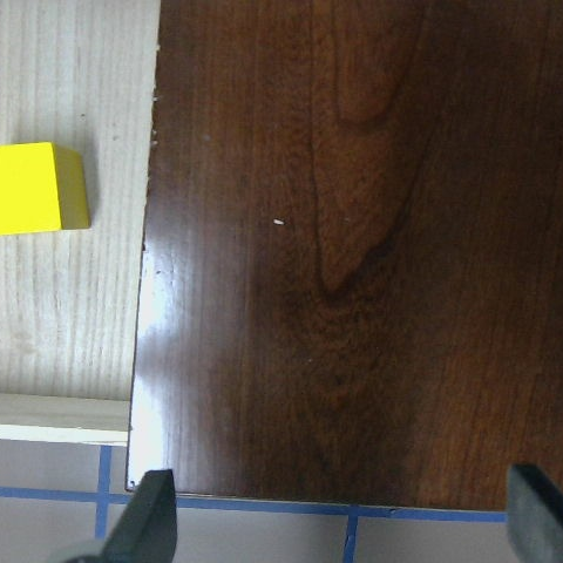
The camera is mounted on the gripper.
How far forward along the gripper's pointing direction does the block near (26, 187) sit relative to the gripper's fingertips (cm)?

About 15.2 cm.

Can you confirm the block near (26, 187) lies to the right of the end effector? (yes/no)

No.

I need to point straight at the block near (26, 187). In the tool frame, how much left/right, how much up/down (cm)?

16.3 cm left / 9.4 cm up.

